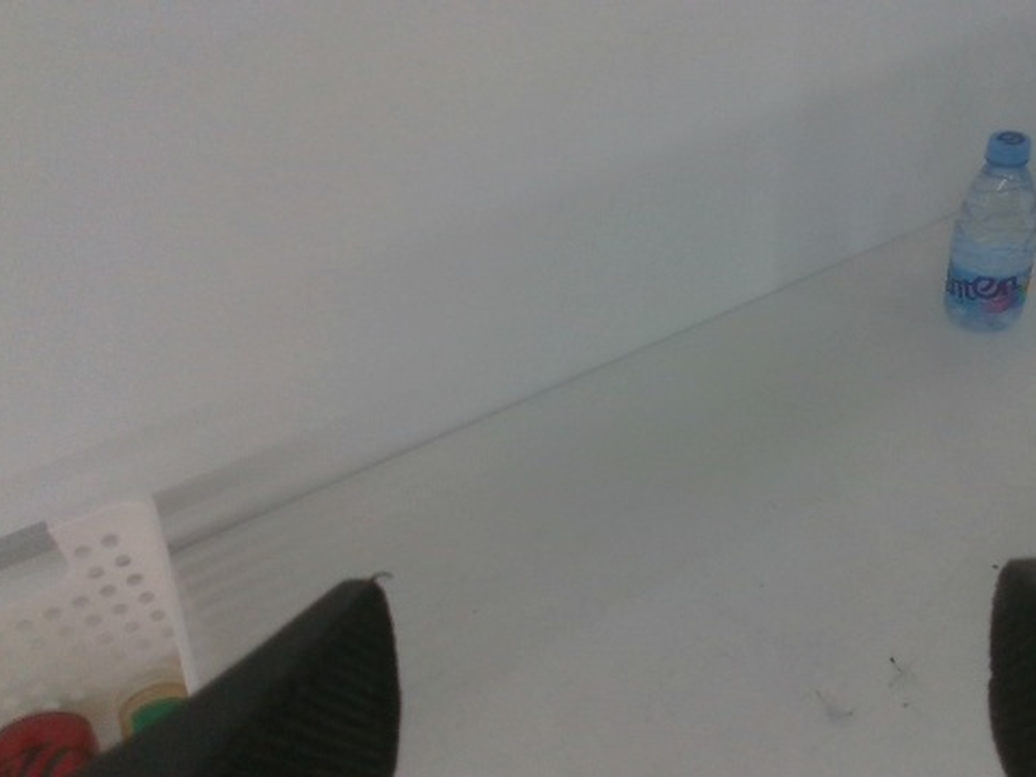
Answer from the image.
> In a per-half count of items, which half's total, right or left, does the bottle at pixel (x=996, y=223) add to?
Right
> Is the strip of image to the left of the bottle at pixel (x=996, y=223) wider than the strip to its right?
Yes
